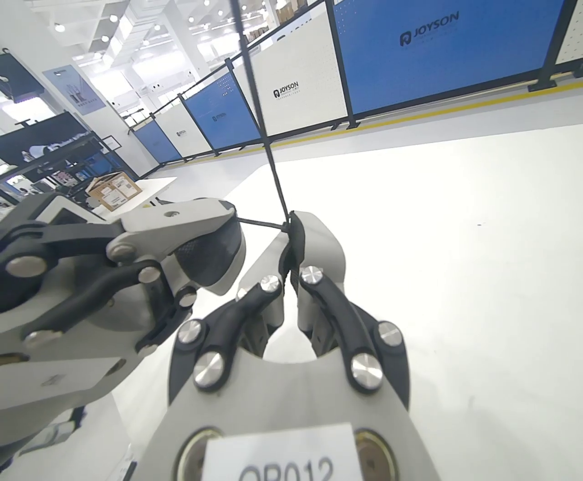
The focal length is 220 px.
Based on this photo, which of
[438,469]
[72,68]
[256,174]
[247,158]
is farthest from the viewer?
[72,68]

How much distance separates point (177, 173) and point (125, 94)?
249.0 cm

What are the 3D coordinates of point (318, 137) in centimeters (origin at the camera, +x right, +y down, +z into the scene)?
(26.7, -102.8, 227.7)

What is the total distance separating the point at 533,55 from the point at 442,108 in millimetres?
527

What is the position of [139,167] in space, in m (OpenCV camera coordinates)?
(-3.206, -1.305, 4.202)

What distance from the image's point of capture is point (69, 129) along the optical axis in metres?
3.38

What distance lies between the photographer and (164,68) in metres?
4.44

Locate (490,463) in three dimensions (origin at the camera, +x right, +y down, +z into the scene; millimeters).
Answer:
(118, 141, 121)

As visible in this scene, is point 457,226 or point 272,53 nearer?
point 457,226

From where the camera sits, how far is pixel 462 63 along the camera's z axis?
1525 mm

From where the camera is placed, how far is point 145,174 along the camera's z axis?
4321mm

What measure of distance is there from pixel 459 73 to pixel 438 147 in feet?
6.17

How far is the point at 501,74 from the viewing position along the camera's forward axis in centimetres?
146.7

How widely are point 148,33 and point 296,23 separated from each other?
14.100ft

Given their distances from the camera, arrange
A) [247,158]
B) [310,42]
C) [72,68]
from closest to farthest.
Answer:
[310,42] → [247,158] → [72,68]

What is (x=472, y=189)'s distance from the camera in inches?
10.86

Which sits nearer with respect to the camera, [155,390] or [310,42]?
[155,390]

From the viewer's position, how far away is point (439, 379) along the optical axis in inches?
6.20

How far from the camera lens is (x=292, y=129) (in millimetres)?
2536

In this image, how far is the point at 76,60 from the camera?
12.239 feet

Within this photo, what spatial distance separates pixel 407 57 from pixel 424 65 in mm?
150

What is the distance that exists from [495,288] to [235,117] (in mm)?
3208
